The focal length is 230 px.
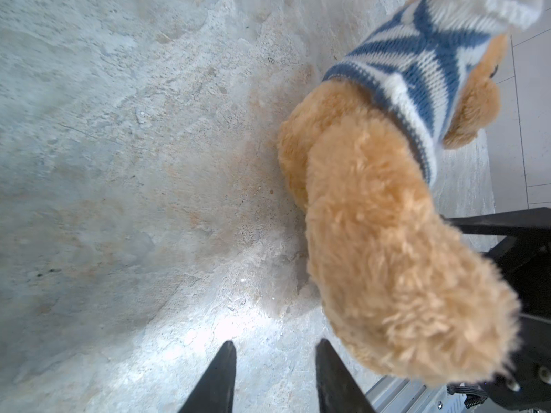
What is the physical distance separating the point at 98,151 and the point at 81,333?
0.093 m

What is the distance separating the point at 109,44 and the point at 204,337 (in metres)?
0.180

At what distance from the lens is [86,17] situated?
5.39 inches

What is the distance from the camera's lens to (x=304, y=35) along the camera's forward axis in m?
0.234

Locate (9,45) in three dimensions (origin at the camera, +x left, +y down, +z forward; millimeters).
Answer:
(131, -74, 118)

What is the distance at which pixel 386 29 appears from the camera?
0.475 feet

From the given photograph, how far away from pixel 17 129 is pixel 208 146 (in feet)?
0.311

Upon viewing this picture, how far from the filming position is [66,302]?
0.118m

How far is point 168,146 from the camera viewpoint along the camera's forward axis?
0.154 meters

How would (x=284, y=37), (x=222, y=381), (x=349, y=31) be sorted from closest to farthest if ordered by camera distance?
(x=222, y=381), (x=284, y=37), (x=349, y=31)

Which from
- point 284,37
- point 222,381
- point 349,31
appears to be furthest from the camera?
point 349,31

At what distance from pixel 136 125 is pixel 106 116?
1.5cm

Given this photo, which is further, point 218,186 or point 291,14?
point 291,14

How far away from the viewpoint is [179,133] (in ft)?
0.520

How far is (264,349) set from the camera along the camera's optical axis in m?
0.178

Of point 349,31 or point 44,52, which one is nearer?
point 44,52

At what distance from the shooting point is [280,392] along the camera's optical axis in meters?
0.182

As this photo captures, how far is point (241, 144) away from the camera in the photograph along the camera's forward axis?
18.4 cm

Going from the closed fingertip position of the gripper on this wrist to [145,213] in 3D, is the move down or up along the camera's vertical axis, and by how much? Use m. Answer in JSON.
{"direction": "up", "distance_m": 0.051}

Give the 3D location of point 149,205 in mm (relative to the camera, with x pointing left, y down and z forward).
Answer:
(78, 0, 144)

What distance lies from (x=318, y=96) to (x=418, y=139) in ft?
0.206

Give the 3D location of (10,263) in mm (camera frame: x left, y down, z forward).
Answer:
(127, 25, 109)

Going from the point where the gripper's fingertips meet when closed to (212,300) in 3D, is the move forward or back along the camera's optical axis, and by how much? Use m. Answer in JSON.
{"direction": "forward", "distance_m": 0.068}

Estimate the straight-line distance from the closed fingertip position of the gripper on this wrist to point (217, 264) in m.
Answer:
0.085

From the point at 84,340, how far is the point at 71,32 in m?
0.158

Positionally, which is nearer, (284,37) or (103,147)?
(103,147)

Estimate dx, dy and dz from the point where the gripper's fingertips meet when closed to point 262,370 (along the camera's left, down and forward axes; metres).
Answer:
(0.010, 0.064, 0.083)
